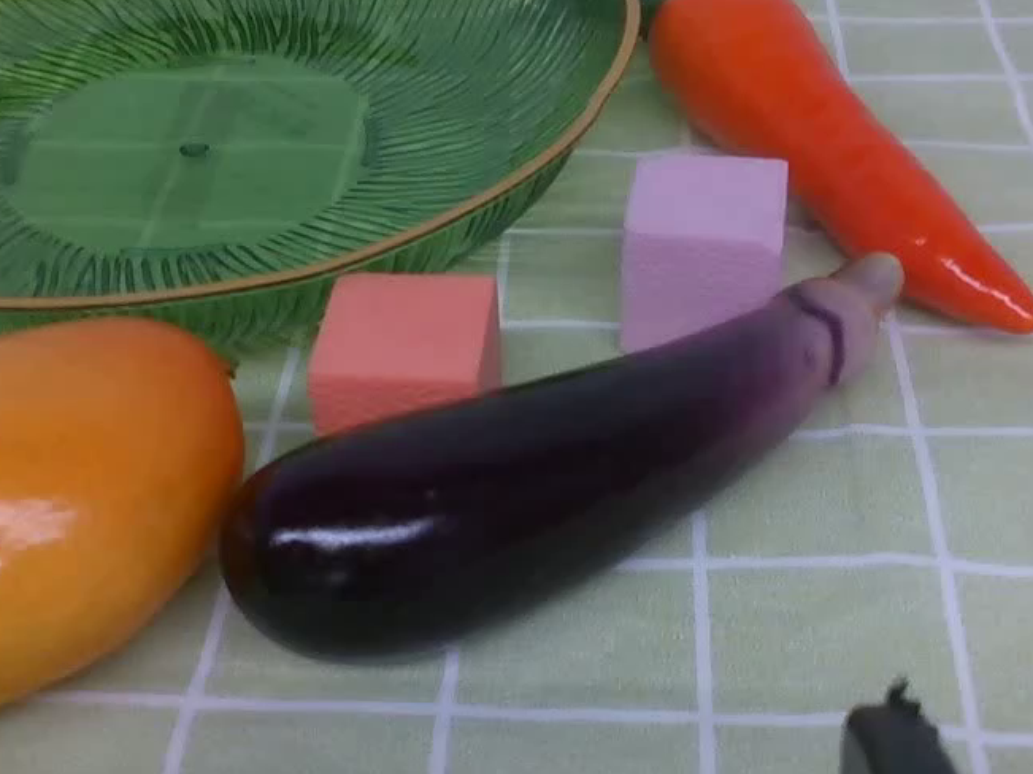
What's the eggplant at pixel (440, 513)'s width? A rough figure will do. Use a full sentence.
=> The estimated width of the eggplant at pixel (440, 513) is 0.04 m.
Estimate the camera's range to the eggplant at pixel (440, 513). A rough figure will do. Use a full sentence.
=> The estimated depth of the eggplant at pixel (440, 513) from the camera is 0.25 m.
